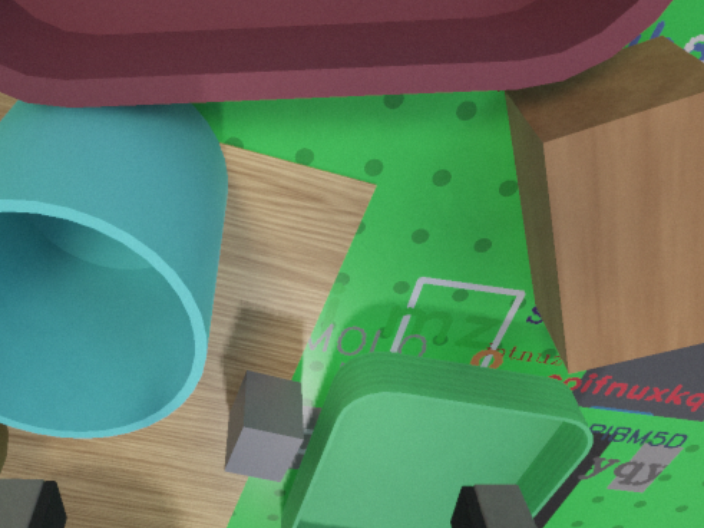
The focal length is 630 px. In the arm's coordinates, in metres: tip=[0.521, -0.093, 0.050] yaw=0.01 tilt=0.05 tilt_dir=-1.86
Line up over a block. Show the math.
Block: pixel (624, 201)
Where the gripper would land: (269, 160)
Gap right in the picture ≈ 0.104 m
Gap up in the picture ≈ 0.009 m, ignoring height (the point only appears below the landing spot because of the viewpoint)
Picture right, in the arm's axes = (cos(yaw), sin(yaw)) = (cos(0.01), sin(0.01)) = (1.000, 0.010)
Picture up, in the arm's axes = (-sin(yaw), cos(yaw)) = (-0.010, 1.000)
Move = gap right × picture right + gap up × picture up = 0.104 × (1.000, 0.010) + 0.009 × (-0.010, 1.000) = (0.104, 0.010) m
New position = tip + move = (0.521, -0.093) + (0.104, 0.010) = (0.625, -0.083) m
Distance to move = √(0.104² + 0.010²) = 0.104 m
Lined up already (within 0.02 m)? 0.104 ≥ 0.02, so no
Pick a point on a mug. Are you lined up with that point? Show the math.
Mug: pixel (60, 284)
Where the gripper would land: (269, 160)
Gap right in the picture ≈ -0.074 m
Gap up in the picture ≈ -0.039 m
Picture right, in the arm's axes = (cos(yaw), sin(yaw)) = (cos(0.01), sin(0.01)) = (1.000, 0.010)
Picture up, in the arm's axes = (-sin(yaw), cos(yaw)) = (-0.010, 1.000)
Move = gap right × picture right + gap up × picture up = -0.074 × (1.000, 0.010) + (-0.039) × (-0.010, 1.000) = (-0.074, -0.040) m
New position = tip + move = (0.521, -0.093) + (-0.074, -0.040) = (0.447, -0.133) m
Distance to move = √((-0.074)² + (-0.040)²) = 0.084 m
Lined up (within 0.02 m)? 0.084 ≥ 0.02, so no
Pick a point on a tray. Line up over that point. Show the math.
Tray: pixel (420, 464)
Where the gripper would land: (269, 160)
Gap right in the picture ≈ 0.081 m
Gap up in the picture ≈ -0.166 m
Picture right, in the arm's axes = (cos(yaw), sin(yaw)) = (cos(0.01), sin(0.01)) = (1.000, 0.010)
Picture up, in the arm's axes = (-sin(yaw), cos(yaw)) = (-0.010, 1.000)
Move = gap right × picture right + gap up × picture up = 0.081 × (1.000, 0.010) + (-0.166) × (-0.010, 1.000) = (0.083, -0.165) m
New position = tip + move = (0.521, -0.093) + (0.083, -0.165) = (0.604, -0.258) m
Distance to move = √(0.083² + (-0.165)²) = 0.185 m
Lined up already (within 0.02 m)? 0.185 ≥ 0.02, so no
